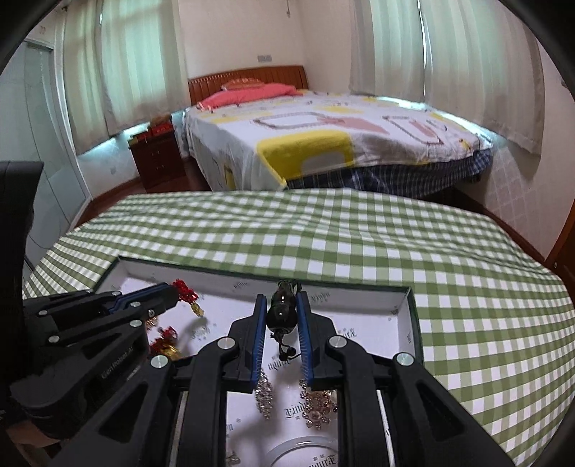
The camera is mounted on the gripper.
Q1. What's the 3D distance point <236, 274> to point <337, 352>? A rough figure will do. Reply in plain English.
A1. About 14 cm.

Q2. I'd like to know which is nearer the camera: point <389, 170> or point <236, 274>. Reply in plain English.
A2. Looks like point <236, 274>.

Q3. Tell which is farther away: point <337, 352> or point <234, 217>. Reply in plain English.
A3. Point <234, 217> is more distant.

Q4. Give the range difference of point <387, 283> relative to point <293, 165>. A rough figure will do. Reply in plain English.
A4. Close to -21 cm.

